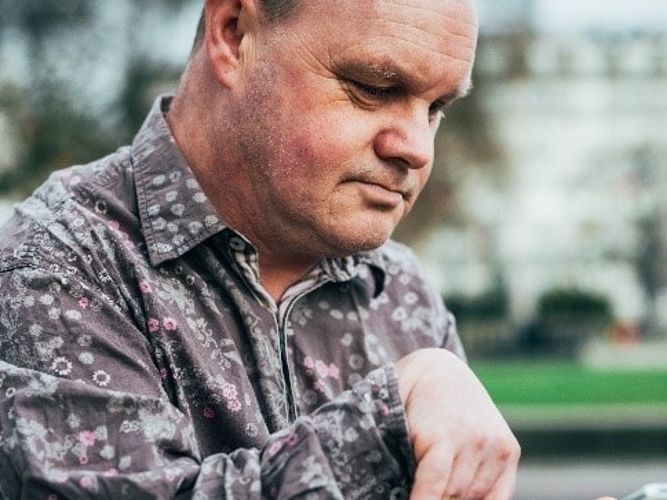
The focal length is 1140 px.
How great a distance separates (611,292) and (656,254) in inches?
725

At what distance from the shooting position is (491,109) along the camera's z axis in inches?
1122

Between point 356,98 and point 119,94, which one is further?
point 119,94

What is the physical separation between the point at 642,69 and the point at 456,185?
52875 mm

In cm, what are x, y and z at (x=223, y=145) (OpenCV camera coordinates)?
(-15, -14, 153)

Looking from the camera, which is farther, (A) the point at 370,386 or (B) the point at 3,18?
(B) the point at 3,18

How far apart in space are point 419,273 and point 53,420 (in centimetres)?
81

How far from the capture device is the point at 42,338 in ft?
4.14

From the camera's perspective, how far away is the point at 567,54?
252ft

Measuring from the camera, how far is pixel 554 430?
37.9 ft

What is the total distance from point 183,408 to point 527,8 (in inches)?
1080

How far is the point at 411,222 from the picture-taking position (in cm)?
2786

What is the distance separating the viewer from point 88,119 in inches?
857

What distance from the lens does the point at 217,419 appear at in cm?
141

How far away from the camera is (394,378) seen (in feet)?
4.06

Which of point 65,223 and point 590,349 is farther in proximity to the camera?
point 590,349

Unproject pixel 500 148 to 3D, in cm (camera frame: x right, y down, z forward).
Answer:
(406, -247, 2766)

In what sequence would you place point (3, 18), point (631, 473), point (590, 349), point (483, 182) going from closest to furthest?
point (631, 473), point (3, 18), point (483, 182), point (590, 349)

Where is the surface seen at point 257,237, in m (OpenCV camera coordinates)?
(-0.10, -0.02, 1.55)

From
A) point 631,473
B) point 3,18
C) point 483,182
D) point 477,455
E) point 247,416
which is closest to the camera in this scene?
point 477,455

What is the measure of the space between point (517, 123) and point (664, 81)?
10891 millimetres

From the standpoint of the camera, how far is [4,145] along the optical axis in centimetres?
2225

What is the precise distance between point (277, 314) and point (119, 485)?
456 mm
